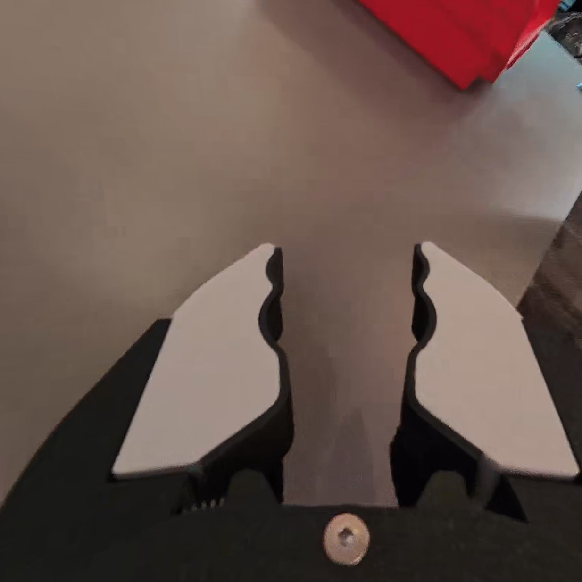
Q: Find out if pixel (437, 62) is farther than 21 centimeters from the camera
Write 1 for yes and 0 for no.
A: 1
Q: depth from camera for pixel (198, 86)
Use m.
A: About 0.26 meters
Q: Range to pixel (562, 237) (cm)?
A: About 144 centimeters
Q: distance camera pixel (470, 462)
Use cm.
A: About 6 centimeters
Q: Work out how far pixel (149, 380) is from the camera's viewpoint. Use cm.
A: About 8 centimeters
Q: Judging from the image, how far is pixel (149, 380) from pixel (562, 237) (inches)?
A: About 71 inches
